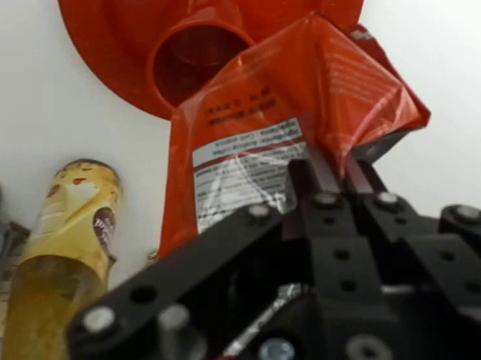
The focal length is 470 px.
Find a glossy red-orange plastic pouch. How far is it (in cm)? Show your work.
Position in the image: (311, 91)
Edge pixels: (168, 178), (388, 61)
Apparent span = √((388 − 168)² + (178 − 61)²) = 249 px
True span ≈ 9.5 cm
Depth = focal length × true span / apparent span = 470 × 9.5 / 249 = 17.9 cm
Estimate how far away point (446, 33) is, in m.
0.442
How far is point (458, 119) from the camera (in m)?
0.495
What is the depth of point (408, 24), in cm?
43.5
